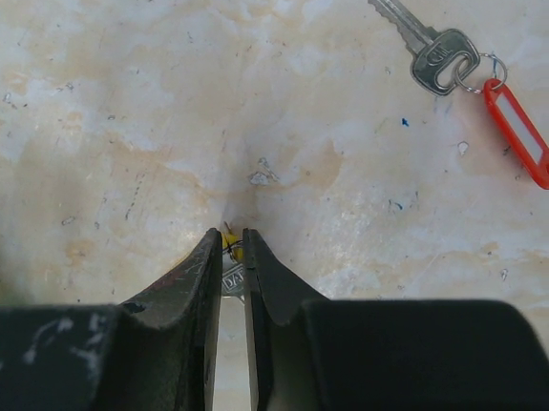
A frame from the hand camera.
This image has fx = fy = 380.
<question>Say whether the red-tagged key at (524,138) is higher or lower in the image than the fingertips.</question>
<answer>higher</answer>
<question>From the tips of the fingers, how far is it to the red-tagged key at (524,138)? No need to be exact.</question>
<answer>about 12 cm</answer>
